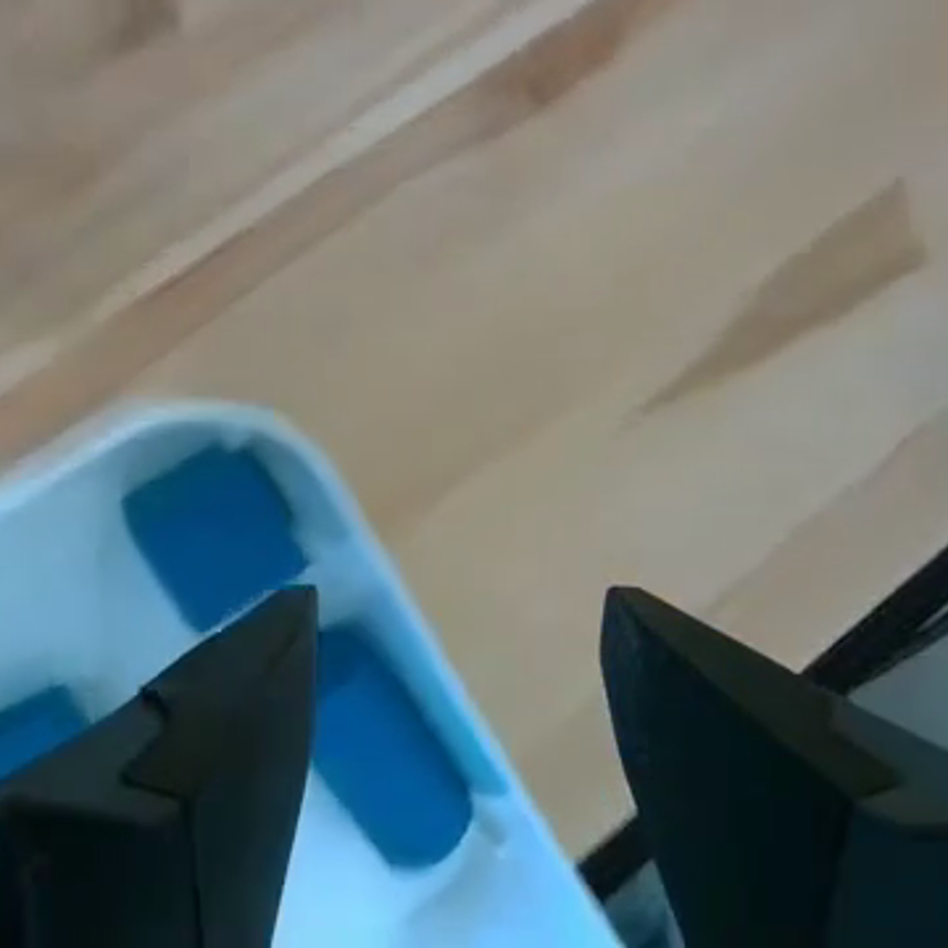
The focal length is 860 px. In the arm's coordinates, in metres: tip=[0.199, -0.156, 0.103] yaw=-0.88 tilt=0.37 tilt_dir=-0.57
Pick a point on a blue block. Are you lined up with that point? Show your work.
Blue block: pixel (211, 512)
Where the gripper would land: (277, 456)
Offset right in the image ~ -0.020 m
Offset up in the image ~ -0.007 m
Image right, in the arm's axes = (cos(yaw), sin(yaw)) = (cos(-0.88), sin(-0.88)) = (0.637, -0.771)
Image up, in the arm's axes = (-sin(yaw), cos(yaw)) = (0.771, 0.637)
Move = offset right * image right + offset up * image up = -0.020 * (0.637, -0.771) + (-0.007) * (0.771, 0.637) = (-0.018, 0.011) m
Target = tip + move = (0.199, -0.156) + (-0.018, 0.011) = (0.181, -0.145) m
Length of the move = sqrt((-0.018)**2 + 0.011**2) = 0.021 m
Lined up (within 0.02 m)? 0.021 >= 0.02, so no
